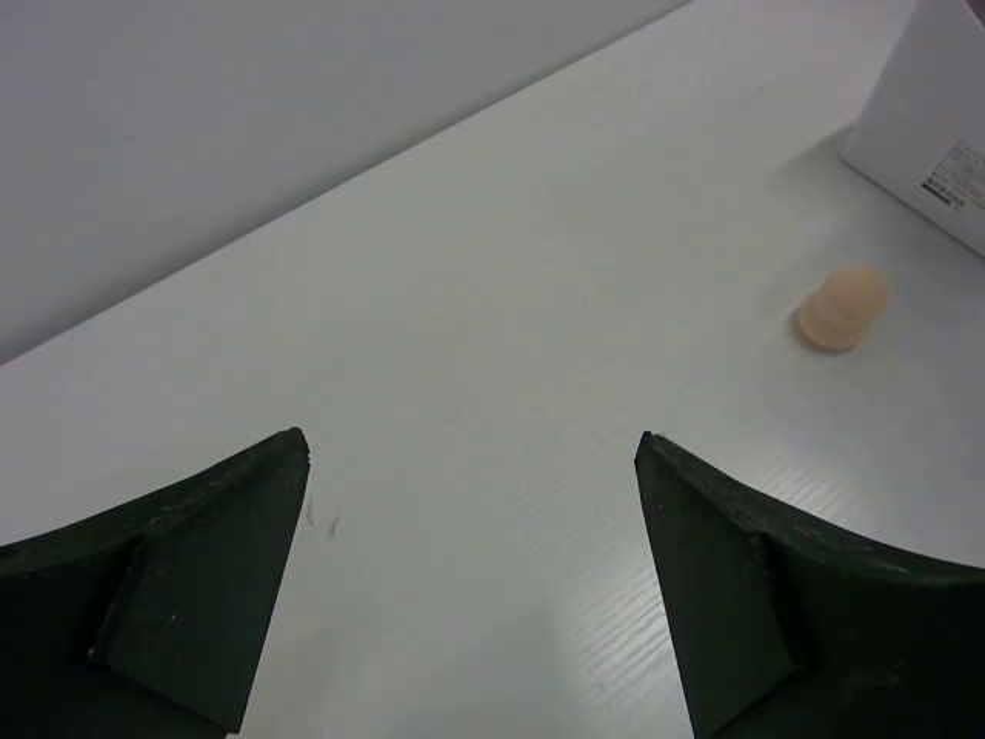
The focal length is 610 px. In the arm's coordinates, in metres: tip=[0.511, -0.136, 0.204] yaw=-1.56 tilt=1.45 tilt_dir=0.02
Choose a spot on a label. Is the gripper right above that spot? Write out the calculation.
Label: pixel (956, 180)
Where the gripper would land: (522, 605)
Gap right in the picture ≈ 0.290 m
Gap up in the picture ≈ 0.242 m
Picture right, in the arm's axes = (cos(yaw), sin(yaw)) = (cos(-1.56), sin(-1.56)) = (0.011, -1.000)
Picture up, in the arm's axes = (-sin(yaw), cos(yaw)) = (1.000, 0.011)
Move = gap right * picture right + gap up * picture up = 0.290 * (0.011, -1.000) + 0.242 * (1.000, 0.011) = (0.245, -0.287) m
Goal = tip + move = (0.511, -0.136) + (0.245, -0.287) = (0.756, -0.423) m
Distance to move = sqrt(0.245^2 + (-0.287)^2) = 0.377 m
Lined up (within 0.02 m)? 0.377 >= 0.02, so no
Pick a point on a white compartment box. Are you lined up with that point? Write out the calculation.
White compartment box: pixel (918, 134)
Where the gripper would land: (522, 605)
Gap right in the picture ≈ 0.270 m
Gap up in the picture ≈ 0.271 m
Picture right, in the arm's axes = (cos(yaw), sin(yaw)) = (cos(-1.56), sin(-1.56)) = (0.011, -1.000)
Picture up, in the arm's axes = (-sin(yaw), cos(yaw)) = (1.000, 0.011)
Move = gap right * picture right + gap up * picture up = 0.270 * (0.011, -1.000) + 0.271 * (1.000, 0.011) = (0.274, -0.267) m
Goal = tip + move = (0.511, -0.136) + (0.274, -0.267) = (0.785, -0.403) m
Distance to move = sqrt(0.274^2 + (-0.267)^2) = 0.383 m
Lined up (within 0.02 m)? 0.383 >= 0.02, so no
